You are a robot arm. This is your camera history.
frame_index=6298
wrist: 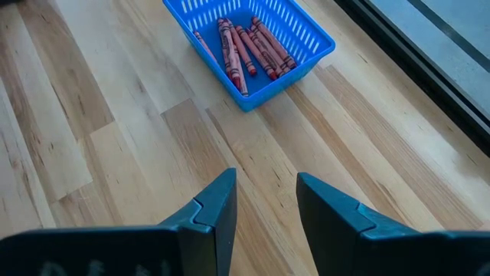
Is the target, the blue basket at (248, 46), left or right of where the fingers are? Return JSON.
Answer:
{"answer": "left"}
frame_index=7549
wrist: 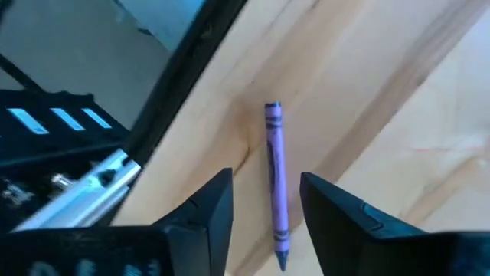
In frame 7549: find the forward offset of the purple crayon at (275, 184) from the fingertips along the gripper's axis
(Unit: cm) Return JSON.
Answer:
{"answer_cm": 2}
